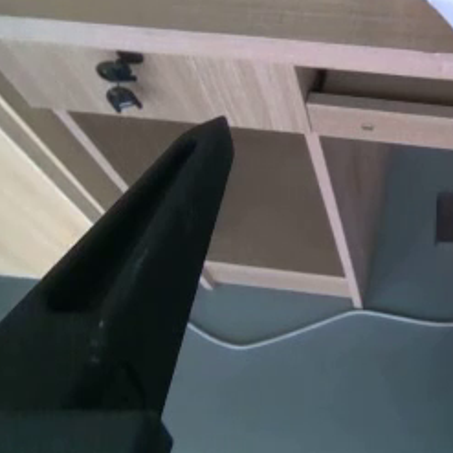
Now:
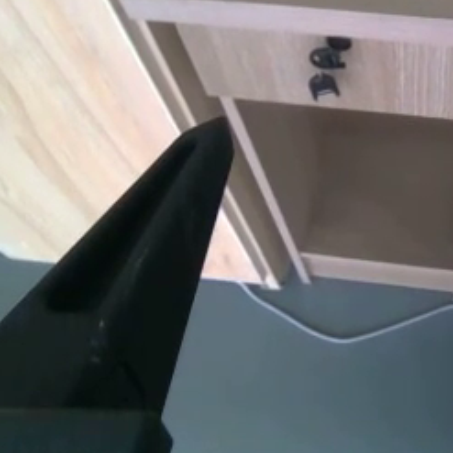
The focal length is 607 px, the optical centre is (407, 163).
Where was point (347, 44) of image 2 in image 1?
[139, 58]
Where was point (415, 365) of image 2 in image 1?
[309, 372]
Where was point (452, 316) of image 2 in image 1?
[353, 322]
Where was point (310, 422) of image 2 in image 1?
[200, 429]
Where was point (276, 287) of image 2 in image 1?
hidden
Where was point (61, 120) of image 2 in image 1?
out of view
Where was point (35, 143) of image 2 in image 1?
out of view
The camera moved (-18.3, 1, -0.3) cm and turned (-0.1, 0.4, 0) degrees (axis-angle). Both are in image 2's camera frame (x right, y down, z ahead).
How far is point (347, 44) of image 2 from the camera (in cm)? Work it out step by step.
Same point in image 1: (139, 58)
Lens distortion: small
Corrected for the turn = (139, 58) rotated by (0.1, -0.4, 0) degrees = (134, 57)
Shift in x = 134 − 347 = -213 px
Pixels from centre = 134 − 407 = -273 px
Depth = (focal length × move right − pixels from centre × move ahead) / shift = (607 × (-18.3) − (-273) × (-0.3)) / (-213) = (-11108.1 − 81.9) / (-213) = -11190 / (-213) = 52.5 cm
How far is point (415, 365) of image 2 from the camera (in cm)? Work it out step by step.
Same point in image 1: (309, 372)
Lens distortion: small
Corrected for the turn = (309, 372) rotated by (0.1, -0.4, 0) degrees = (305, 371)
Shift in x = 305 − 415 = -110 px
Pixels from centre = 305 − 407 = -102 px
Depth = (focal length × move right − pixels from centre × move ahead) / shift = (607 × (-18.3) − (-102) × (-0.3)) / (-110) = (-11108.1 − 30.6) / (-110) = -11138.7 / (-110) = 101.3 cm
